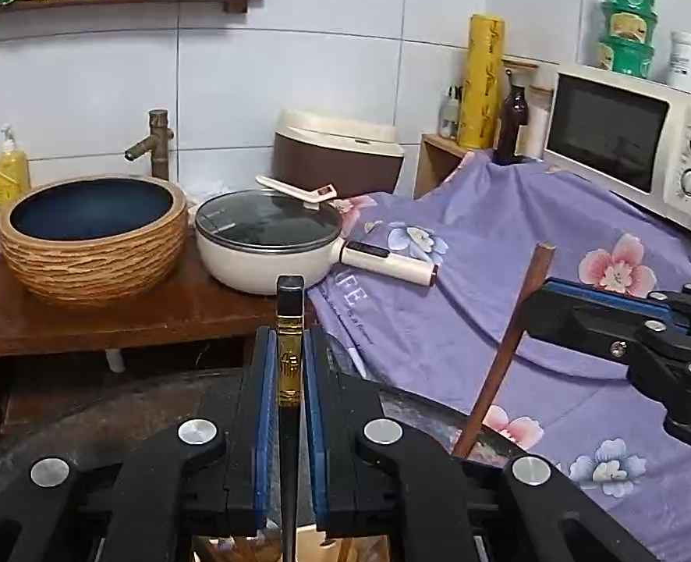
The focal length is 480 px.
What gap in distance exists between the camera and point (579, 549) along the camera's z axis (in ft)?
0.192

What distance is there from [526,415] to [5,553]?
85.9cm

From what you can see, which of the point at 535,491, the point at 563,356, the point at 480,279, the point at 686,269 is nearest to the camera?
the point at 535,491

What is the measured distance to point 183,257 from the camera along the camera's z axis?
0.984 meters

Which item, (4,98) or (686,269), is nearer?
(686,269)

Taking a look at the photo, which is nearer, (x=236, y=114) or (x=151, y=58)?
(x=151, y=58)

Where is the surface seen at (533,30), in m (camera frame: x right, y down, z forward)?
(0.527, -0.650, 1.094)

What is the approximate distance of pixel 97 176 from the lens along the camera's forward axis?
0.967 m

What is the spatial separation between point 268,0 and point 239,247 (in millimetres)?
641

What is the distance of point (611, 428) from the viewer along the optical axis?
0.707m

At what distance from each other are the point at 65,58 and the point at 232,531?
1.137 meters

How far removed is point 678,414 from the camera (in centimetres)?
9.8

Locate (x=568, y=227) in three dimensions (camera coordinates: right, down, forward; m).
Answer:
(0.461, -0.096, 0.906)

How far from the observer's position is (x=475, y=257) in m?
0.978

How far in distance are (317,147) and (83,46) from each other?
593 mm

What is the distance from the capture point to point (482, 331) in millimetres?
864

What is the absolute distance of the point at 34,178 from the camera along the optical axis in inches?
37.86

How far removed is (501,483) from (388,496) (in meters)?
0.019

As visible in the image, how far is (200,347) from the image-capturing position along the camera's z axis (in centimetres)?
95.3

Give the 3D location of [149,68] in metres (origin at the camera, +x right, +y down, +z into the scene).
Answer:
(-0.450, -0.486, 0.961)

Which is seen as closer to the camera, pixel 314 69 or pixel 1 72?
pixel 1 72

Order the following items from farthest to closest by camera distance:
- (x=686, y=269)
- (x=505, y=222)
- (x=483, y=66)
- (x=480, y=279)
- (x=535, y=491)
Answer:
(x=483, y=66), (x=505, y=222), (x=480, y=279), (x=686, y=269), (x=535, y=491)

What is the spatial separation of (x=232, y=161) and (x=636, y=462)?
1109 millimetres
